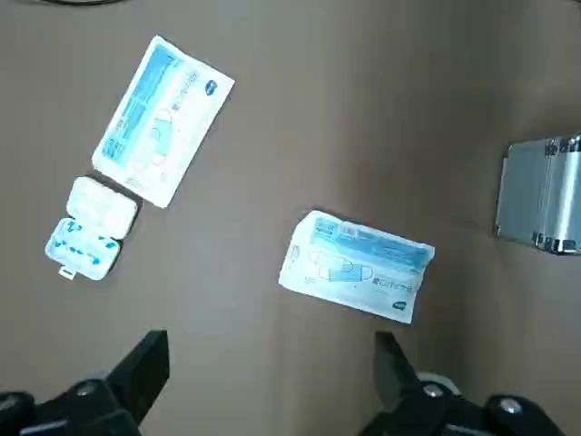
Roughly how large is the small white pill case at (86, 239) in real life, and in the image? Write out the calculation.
Physical span ≈ 17.4 cm
Edge pixels: (69, 278), (109, 189)
Span in the image = sqrt((109 - 69)^2 + (278 - 189)^2) = 98 px
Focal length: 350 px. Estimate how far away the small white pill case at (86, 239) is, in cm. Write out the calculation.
Depth = focal length * physical span / span in the image = 350 * 17.4 / 98 = 62.1 cm
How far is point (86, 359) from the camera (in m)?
0.639
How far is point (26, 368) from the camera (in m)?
0.640
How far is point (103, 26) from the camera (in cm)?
57.1
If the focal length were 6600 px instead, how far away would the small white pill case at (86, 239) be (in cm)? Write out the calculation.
Depth = focal length * physical span / span in the image = 6600 * 17.4 / 98 = 1171.8 cm
